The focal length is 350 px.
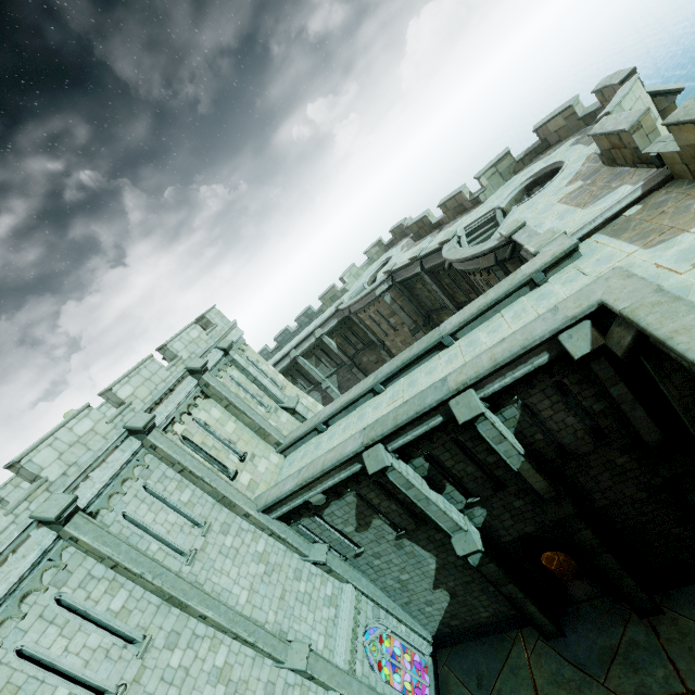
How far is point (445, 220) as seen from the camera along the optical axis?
958 inches

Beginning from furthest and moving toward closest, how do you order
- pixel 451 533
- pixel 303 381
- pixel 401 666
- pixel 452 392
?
pixel 303 381
pixel 401 666
pixel 451 533
pixel 452 392

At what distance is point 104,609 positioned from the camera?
8.60 metres

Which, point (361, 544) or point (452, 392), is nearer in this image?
point (452, 392)

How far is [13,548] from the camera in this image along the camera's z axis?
784 centimetres

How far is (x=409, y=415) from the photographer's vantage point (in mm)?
9805

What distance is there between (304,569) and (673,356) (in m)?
13.0

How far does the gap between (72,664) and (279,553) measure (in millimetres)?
6264

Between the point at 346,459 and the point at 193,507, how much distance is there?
549 cm

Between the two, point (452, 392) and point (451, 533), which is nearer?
point (452, 392)

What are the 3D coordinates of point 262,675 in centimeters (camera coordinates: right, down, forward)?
(-247, 952, 1007)

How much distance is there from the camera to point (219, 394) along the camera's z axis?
1480cm

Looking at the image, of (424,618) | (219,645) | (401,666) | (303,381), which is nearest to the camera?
(219,645)

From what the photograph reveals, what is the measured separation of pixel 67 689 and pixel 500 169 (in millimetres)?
27037

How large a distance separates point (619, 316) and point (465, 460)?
581 cm

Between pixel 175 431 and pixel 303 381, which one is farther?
pixel 303 381

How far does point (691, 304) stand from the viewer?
5.93 metres

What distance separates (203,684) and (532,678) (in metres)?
11.0

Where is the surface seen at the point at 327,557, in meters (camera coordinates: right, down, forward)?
(-0.78, 8.14, 13.47)

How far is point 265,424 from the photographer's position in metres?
15.6

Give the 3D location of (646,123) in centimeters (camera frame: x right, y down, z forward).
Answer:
(861, -645, 1000)

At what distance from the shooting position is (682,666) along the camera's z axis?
10016 mm

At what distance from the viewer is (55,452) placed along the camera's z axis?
376 inches
